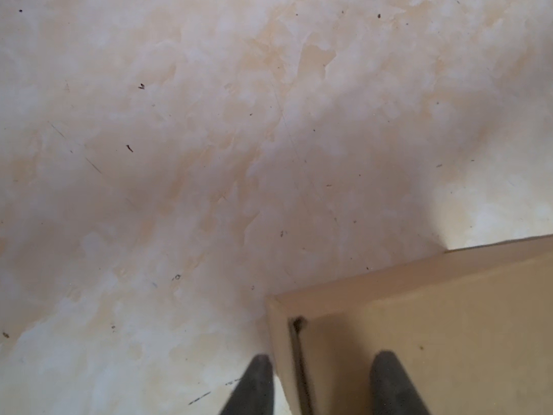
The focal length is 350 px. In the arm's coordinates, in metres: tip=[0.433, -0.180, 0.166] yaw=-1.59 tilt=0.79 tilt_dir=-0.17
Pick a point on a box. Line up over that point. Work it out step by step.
Box: pixel (544, 338)
Spot straight below the gripper: (319, 377)
Error right in the picture ≈ 0.072 m
Error up in the picture ≈ 0.007 m
Picture right, in the arm's axes = (cos(yaw), sin(yaw)) = (cos(-1.59), sin(-1.59)) = (-0.019, -1.000)
Picture up, in the arm's axes = (-sin(yaw), cos(yaw)) = (1.000, -0.019)
Move = error right × picture right + error up × picture up = 0.072 × (-0.019, -1.000) + 0.007 × (1.000, -0.019) = (0.006, -0.072) m
Goal = tip + move = (0.433, -0.180) + (0.006, -0.072) = (0.439, -0.252) m
Length of the move = √(0.006² + (-0.072)²) = 0.072 m
Already lined up (within 0.02 m)? 0.072 ≥ 0.02, so no
